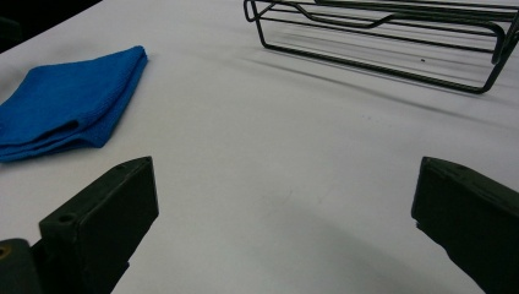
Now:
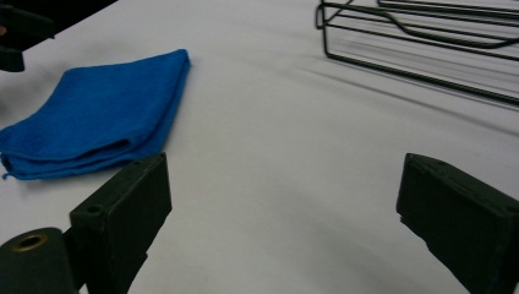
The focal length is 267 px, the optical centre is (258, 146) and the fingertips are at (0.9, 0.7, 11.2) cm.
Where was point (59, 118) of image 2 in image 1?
[22, 109]
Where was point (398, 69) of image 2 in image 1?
[325, 55]
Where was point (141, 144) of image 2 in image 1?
[90, 125]
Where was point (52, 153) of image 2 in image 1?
[11, 139]
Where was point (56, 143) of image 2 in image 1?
[17, 131]
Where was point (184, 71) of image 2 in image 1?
[139, 65]
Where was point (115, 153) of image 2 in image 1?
[67, 134]
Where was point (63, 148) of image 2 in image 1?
[22, 134]
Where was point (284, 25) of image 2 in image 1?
[233, 22]
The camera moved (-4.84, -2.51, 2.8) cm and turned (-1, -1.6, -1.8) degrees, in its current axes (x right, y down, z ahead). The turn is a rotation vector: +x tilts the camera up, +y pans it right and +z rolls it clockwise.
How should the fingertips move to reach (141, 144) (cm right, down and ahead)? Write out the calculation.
In image 1: (90, 125)
Lens distortion: small
Without the rotation = (90, 125) rotated by (1, 1.6, 1.8) degrees = (101, 116)
Disparity in x = 101 − 141 = -40 px
Pixels from centre = 101 − 258 = -157 px
Depth = (focal length × move right − pixels from centre × move ahead) ÷ disparity = (267 × (-4.84) − (-157) × 2.8) ÷ (-40) = (-1292.28 − (-439.6)) ÷ (-40) = -852.68 ÷ (-40) = 21.3 cm
Right of the camera = (x − centre x) × depth ÷ focal length = (141 − 258) × 21.3 ÷ 267 = -9.3 cm
Down from the camera = (y − centre y) × depth ÷ focal length = (144 − 146) × 21.3 ÷ 267 = -0.2 cm
From the fingertips = (right, down, depth) − fingertips = (-9.3, -0.2, 21.3) − (0.9, 0.7, 11.2) = (-10.2, -0.9, 10.1) cm
Would closing now pinch that exact spot? no
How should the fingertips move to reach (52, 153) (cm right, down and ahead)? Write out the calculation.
In image 1: (11, 139)
Lens distortion: small
Without the rotation = (11, 139) rotated by (1, 1.6, 1.8) degrees = (25, 127)
Disparity in x = 25 − 52 = -27 px
Pixels from centre = 25 − 258 = -233 px
Depth = (focal length × move right − pixels from centre × move ahead) ÷ disparity = (267 × (-4.84) − (-233) × 2.8) ÷ (-27) = (-1292.28 − (-652.4)) ÷ (-27) = -639.88 ÷ (-27) = 23.7 cm
Right of the camera ≈ -18.6 cm
Down from the camera ≈ 0.6 cm
From the fingertips = (right, down, depth) − fingertips = (-18.6, 0.6, 23.7) − (0.9, 0.7, 11.2) = (-19.5, -0.1, 12.5) cm
Would closing now pinch that exact spot? no
